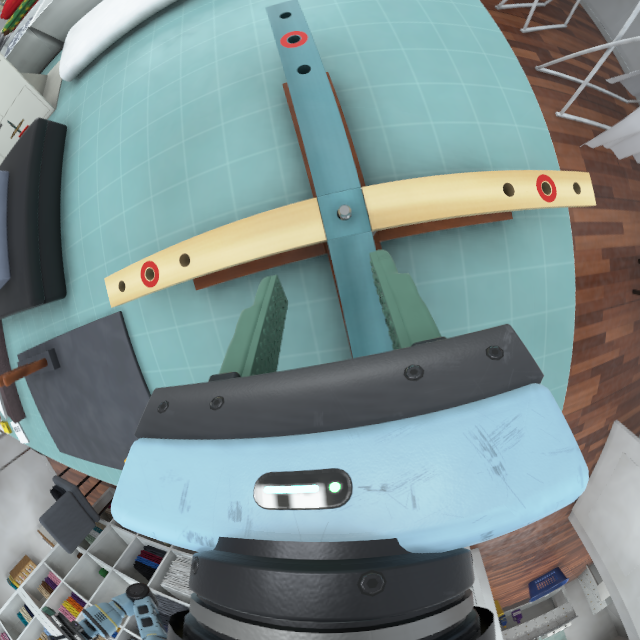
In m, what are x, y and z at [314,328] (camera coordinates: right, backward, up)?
(-0.005, -0.254, -0.008)

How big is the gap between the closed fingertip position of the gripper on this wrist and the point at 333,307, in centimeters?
9.8

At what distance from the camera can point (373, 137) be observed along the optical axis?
0.675ft

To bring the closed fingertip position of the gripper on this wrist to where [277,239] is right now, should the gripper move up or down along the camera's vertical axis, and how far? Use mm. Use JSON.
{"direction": "up", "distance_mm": 31}

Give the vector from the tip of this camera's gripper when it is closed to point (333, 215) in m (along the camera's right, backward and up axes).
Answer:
(0.005, -0.020, 0.045)

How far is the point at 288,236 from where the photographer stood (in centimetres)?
17.7

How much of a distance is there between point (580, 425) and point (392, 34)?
1951 mm

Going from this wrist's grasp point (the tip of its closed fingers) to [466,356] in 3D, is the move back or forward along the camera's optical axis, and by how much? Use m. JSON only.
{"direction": "back", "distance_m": 0.094}

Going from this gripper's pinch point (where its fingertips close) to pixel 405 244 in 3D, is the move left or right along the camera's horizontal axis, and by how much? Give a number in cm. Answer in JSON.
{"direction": "right", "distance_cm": 7.2}

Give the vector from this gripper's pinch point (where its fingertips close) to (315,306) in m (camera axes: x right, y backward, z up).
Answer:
(-0.008, -0.098, -0.011)

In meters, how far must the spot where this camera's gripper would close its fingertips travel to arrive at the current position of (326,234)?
0.041

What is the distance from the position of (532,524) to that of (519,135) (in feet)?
8.364

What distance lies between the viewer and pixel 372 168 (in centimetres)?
21.3

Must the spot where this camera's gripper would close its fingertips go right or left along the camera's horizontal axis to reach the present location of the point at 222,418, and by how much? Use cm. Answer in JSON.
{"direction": "left", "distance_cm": 2.8}

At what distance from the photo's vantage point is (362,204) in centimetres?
16.7

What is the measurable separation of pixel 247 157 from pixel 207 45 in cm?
19.2

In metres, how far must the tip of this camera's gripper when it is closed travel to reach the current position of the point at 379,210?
0.062

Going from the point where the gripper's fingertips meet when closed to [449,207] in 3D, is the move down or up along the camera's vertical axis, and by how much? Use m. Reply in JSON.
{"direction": "up", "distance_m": 0.053}

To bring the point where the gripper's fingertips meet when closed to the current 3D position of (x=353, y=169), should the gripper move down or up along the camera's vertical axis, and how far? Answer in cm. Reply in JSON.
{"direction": "up", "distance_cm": 7.7}

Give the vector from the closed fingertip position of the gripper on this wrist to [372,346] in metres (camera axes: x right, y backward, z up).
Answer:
(0.033, -0.037, -0.042)
